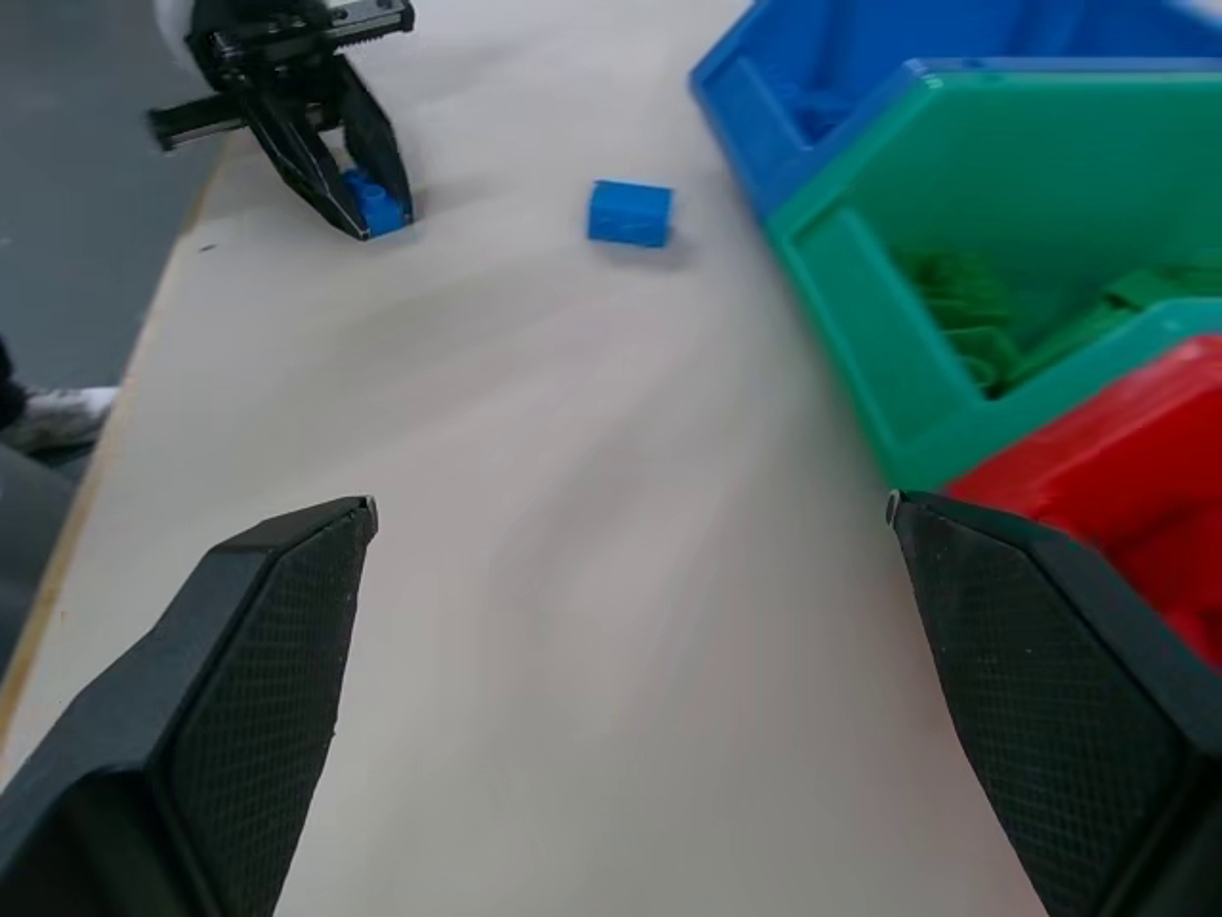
(1) To pick up the small blue block at <631, 214>, how wide is it across?
Solution: 0.030 meters
